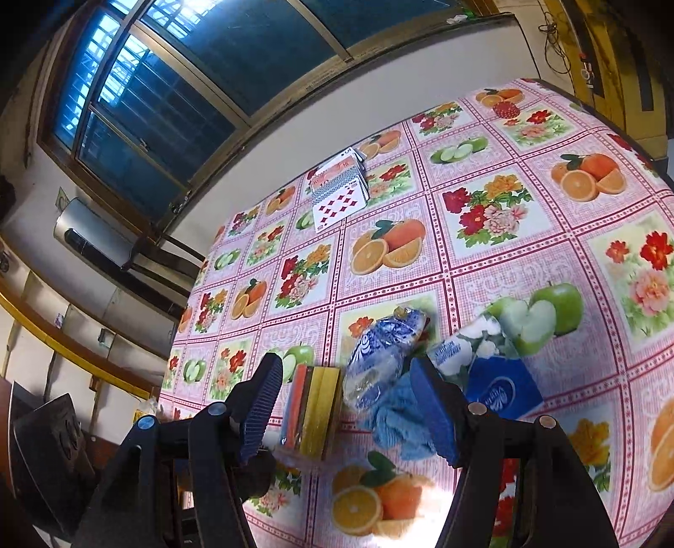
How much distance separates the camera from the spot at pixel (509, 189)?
21.4 centimeters
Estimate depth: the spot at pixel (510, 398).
11.8 centimeters
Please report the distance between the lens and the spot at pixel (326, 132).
104.5 centimeters
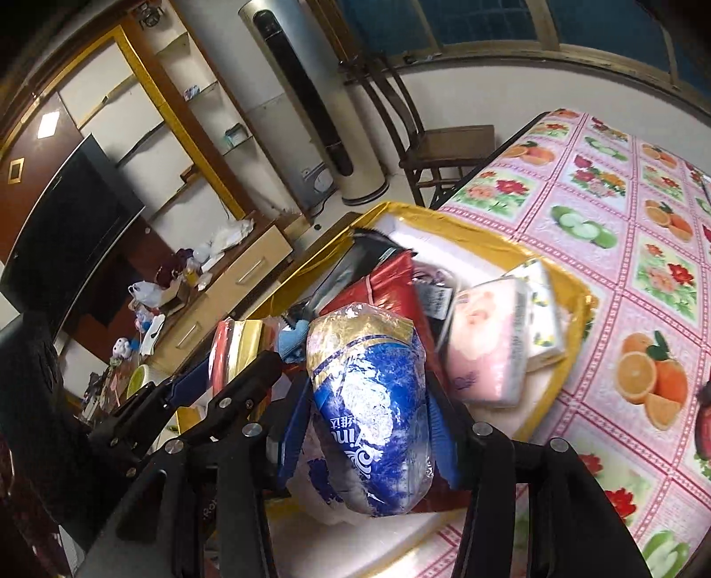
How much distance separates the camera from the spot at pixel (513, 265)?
20.4 centimeters
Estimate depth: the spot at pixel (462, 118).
118.8 centimeters
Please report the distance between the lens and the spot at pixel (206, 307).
145.3 centimeters
